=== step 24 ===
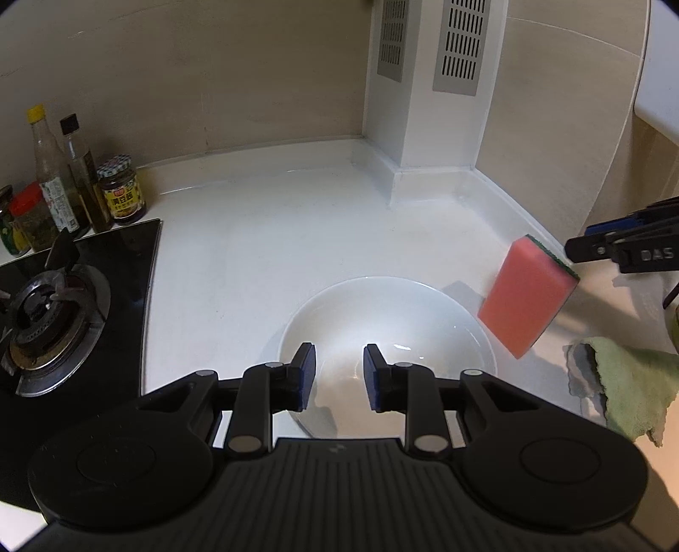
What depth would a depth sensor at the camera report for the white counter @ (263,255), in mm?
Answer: 325
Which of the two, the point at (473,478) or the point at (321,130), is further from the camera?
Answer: point at (321,130)
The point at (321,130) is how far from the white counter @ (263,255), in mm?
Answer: 280
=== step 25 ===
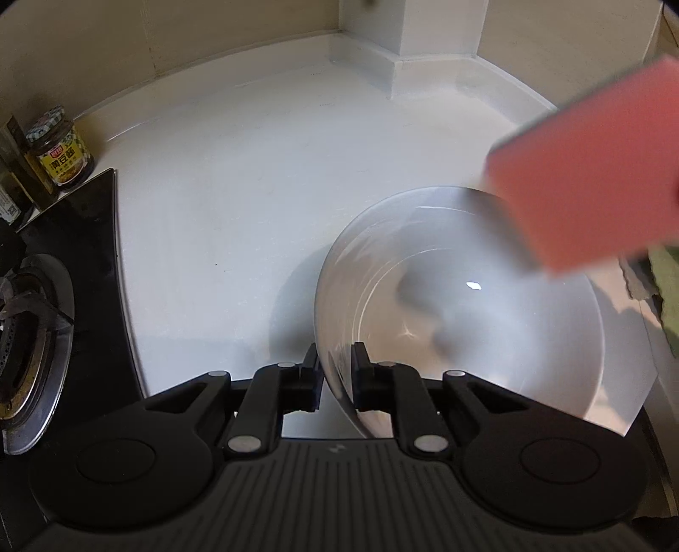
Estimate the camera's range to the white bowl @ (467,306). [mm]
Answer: 161
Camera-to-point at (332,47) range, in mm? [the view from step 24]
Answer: 323
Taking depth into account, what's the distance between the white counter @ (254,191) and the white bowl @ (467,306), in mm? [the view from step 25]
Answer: 190
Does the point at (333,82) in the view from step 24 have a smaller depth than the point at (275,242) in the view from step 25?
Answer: no
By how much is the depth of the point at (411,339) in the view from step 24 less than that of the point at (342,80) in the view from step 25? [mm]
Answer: 105
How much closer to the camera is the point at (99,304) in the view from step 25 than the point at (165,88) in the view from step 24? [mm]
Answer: 118
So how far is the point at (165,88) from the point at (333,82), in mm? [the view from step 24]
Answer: 273
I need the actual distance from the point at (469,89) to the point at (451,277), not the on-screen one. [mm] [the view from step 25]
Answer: 358
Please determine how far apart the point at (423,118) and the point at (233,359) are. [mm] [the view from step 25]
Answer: 349
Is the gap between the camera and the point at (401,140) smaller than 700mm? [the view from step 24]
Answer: yes
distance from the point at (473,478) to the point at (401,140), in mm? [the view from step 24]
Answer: 421
